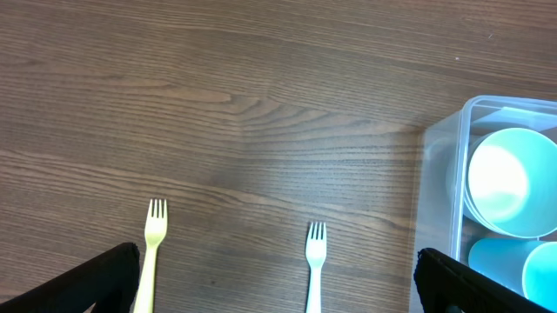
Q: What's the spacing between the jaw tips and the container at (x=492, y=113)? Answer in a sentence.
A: From the fingertips, the distance to the container at (x=492, y=113) comes to 32.4 cm.
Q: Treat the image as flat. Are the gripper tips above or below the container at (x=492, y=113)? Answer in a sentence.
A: The gripper tips appear below the container at (x=492, y=113) in the image.
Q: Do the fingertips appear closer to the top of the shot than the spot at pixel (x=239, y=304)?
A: Yes.
